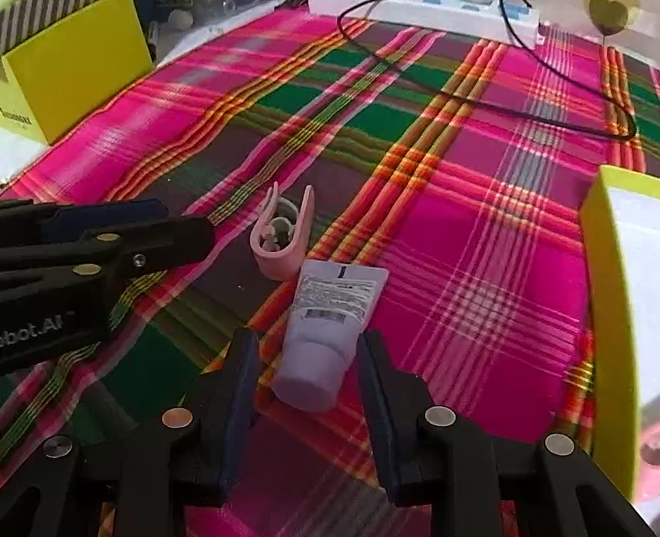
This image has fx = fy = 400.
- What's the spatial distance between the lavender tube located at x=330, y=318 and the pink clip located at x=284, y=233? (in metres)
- ~0.051 m
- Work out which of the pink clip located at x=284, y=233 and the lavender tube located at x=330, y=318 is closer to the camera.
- The lavender tube, I think.
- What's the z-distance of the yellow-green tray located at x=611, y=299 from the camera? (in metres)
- About 0.133 m.
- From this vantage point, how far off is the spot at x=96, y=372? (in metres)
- It's roughly 0.154 m from the lens.
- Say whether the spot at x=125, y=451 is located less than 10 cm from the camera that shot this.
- yes
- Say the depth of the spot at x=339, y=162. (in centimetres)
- Its depth is about 22.3 cm.
